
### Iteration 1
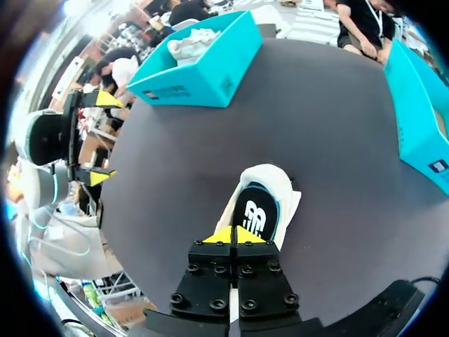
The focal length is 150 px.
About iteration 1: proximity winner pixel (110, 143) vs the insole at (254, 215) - The insole at (254, 215).
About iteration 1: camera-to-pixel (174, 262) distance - 29 cm.

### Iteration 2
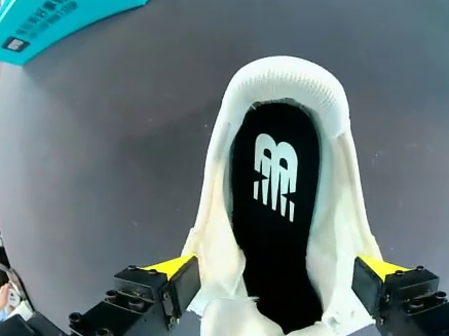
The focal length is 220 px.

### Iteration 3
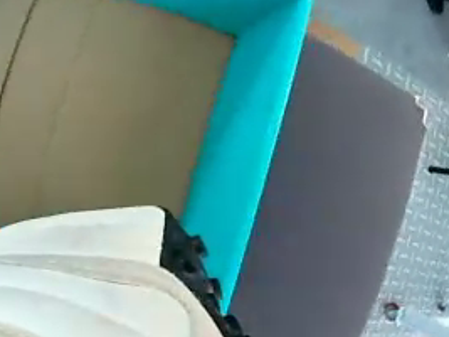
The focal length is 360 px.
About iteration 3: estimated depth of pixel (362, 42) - 137 cm.

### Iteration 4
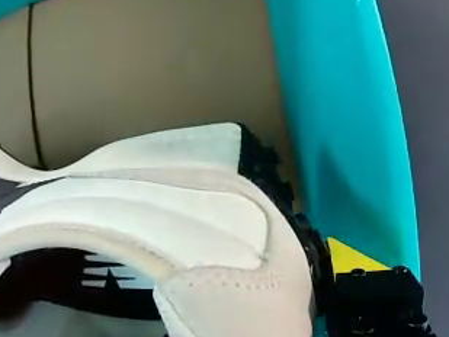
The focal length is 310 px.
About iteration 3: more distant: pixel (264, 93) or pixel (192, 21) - Pixel (192, 21).

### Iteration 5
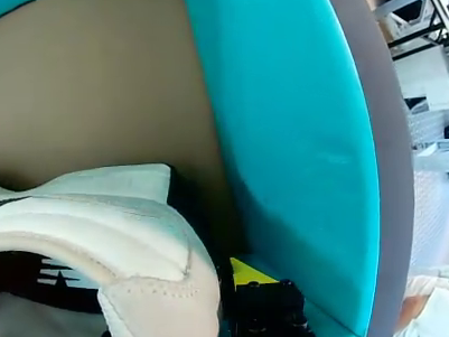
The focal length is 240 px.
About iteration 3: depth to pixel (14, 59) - 29 cm.
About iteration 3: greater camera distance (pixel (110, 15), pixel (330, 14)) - Pixel (330, 14).
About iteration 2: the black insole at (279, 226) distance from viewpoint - 15 cm.
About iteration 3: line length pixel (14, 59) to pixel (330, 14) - 131 cm.
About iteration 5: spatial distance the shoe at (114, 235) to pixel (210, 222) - 13 cm.
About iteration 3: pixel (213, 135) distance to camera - 34 cm.
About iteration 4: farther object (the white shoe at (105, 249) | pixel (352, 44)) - Pixel (352, 44).
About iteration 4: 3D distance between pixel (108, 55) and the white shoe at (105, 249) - 19 cm.
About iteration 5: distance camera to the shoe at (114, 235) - 6 cm.
